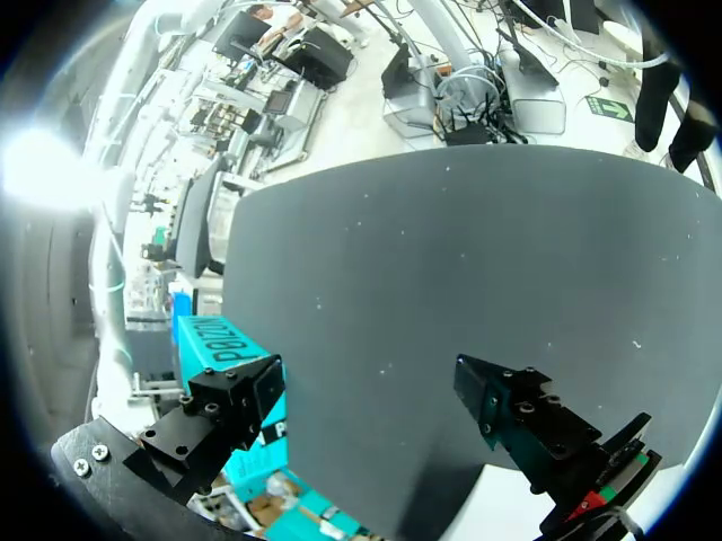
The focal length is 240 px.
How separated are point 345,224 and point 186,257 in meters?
1.45

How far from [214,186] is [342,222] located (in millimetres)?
1131

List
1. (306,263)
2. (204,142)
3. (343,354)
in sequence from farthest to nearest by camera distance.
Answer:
(204,142), (306,263), (343,354)

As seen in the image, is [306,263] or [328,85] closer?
[306,263]

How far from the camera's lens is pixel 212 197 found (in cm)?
104.8

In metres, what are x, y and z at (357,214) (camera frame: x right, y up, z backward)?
(-0.016, 0.093, -0.344)

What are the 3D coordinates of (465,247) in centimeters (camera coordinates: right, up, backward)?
(10.7, 3.3, -24.6)

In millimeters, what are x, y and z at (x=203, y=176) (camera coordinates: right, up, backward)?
(-1115, 687, -1229)

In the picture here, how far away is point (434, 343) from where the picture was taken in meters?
0.26

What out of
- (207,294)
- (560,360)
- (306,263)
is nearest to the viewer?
(560,360)

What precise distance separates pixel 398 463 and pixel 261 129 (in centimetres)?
251.6

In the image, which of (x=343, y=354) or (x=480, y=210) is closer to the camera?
(x=480, y=210)

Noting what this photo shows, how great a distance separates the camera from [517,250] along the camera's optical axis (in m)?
0.21

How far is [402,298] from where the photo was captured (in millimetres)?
288

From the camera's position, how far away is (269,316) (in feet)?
1.55

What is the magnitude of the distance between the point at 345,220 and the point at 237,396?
1.051 ft

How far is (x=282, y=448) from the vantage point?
1.364 feet

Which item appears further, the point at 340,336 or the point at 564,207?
the point at 340,336

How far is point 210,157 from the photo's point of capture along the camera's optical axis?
11.785 ft

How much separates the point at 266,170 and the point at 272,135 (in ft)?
1.20

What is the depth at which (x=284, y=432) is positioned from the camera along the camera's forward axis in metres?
0.42

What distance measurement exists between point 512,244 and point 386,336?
0.19m

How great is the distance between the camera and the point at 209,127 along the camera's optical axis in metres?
2.34
